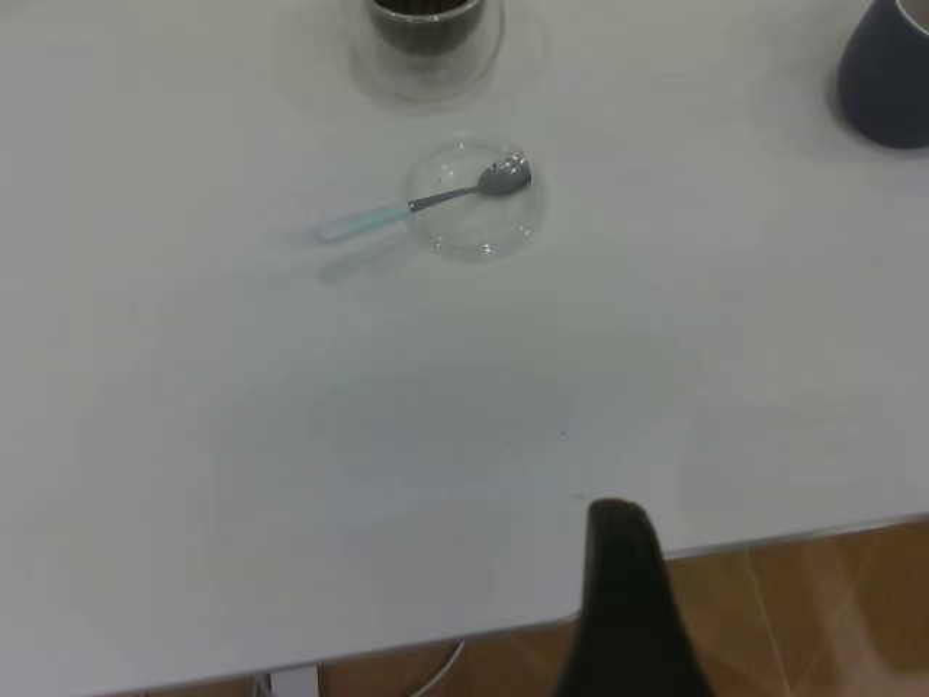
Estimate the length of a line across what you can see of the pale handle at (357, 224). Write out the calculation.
Physical size ≈ 6.1 cm
Opposite edges: (316, 237), (409, 209)
Apparent size = √((409 - 316)² + (237 - 209)²) = 97 px
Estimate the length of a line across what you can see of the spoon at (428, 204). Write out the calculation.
Physical size ≈ 13.8 cm
Opposite edges: (326, 242), (530, 167)
Apparent size = √((530 - 326)² + (242 - 167)²) = 217 px
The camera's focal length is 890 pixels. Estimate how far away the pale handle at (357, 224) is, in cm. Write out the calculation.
Distance = focal length · physical size / apparent size = 890 · 6.1 / 97 = 56.0 cm
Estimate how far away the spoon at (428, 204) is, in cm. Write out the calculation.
Distance = focal length · physical size / apparent size = 890 · 13.8 / 217 = 56.6 cm
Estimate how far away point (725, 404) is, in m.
0.503
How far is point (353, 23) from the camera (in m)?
0.626
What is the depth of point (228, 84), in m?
0.602
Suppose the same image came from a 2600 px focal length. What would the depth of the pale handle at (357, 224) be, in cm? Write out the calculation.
Distance = focal length · physical size / apparent size = 2600 · 6.1 / 97 = 163.5 cm
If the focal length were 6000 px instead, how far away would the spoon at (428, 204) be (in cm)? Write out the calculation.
Distance = focal length · physical size / apparent size = 6000 · 13.8 / 217 = 381.6 cm
